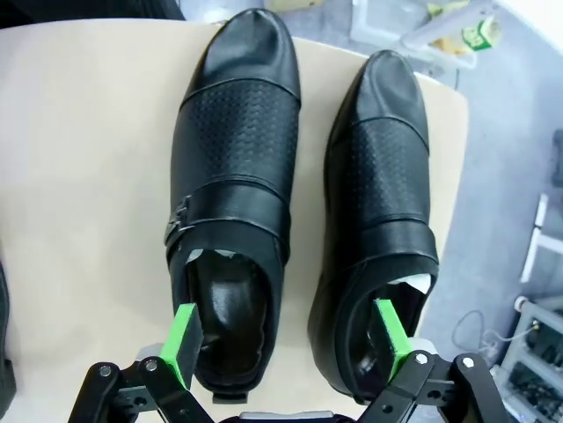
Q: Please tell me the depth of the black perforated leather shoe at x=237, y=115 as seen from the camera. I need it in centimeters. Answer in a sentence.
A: The range from the camera to the black perforated leather shoe at x=237, y=115 is 19.0 cm.
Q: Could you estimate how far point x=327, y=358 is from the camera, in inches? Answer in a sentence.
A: Point x=327, y=358 has a depth from the camera of 8.5 in.
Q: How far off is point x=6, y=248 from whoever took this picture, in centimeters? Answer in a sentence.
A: The depth of point x=6, y=248 is 22.6 cm.
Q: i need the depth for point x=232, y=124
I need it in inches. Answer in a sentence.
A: The estimated depth of point x=232, y=124 from the camera is 7.4 in.
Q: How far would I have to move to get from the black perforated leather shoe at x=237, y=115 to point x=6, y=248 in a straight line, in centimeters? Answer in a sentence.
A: The distance from the black perforated leather shoe at x=237, y=115 to point x=6, y=248 is 25.7 cm.
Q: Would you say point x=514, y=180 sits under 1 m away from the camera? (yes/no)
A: No.
